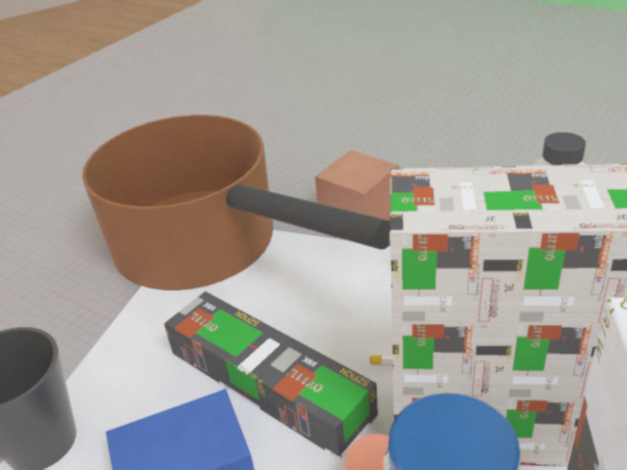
the cube at pixel (357, 184) depth (from camera)	64 cm
camera depth of the pot at pixel (210, 222)	59 cm
closer to camera (pixel (229, 177) vs pixel (386, 399))	pixel (386, 399)
